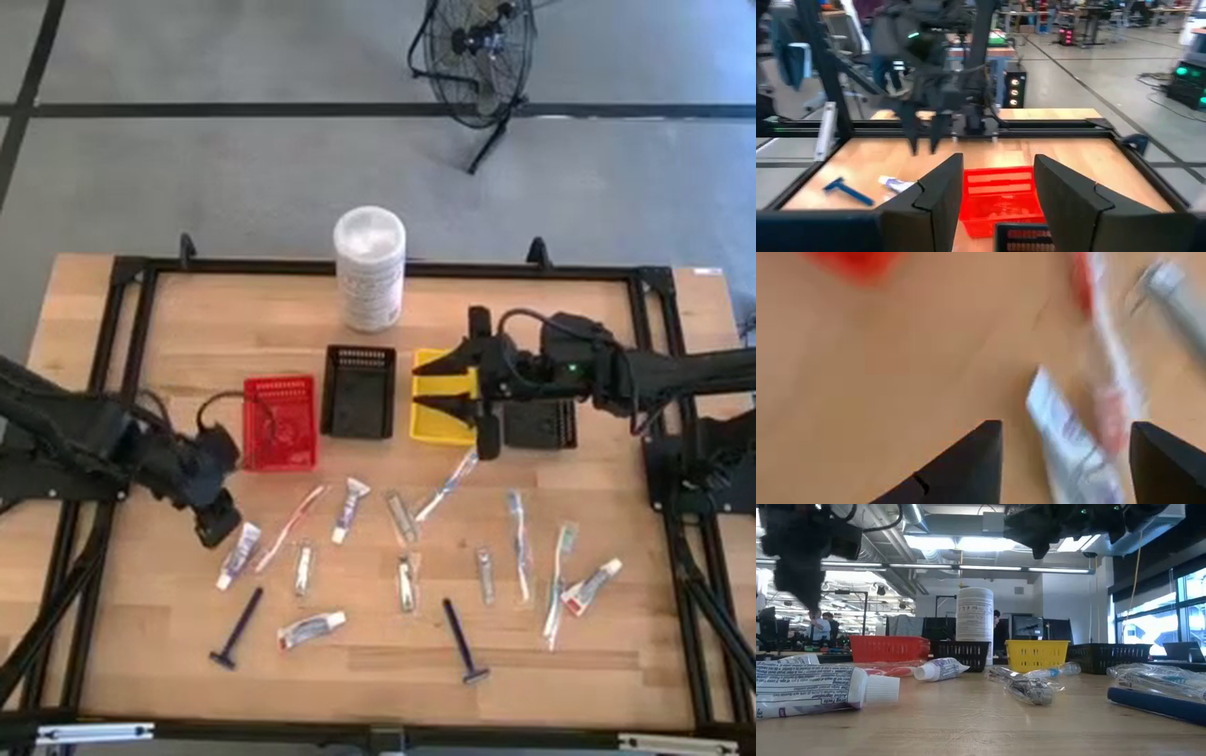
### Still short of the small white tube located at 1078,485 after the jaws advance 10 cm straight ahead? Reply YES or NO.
NO

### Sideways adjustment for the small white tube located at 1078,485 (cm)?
Roughly 1.4 cm to the right for the small white tube located at 1078,485.

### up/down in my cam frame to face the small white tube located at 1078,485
The answer is down.

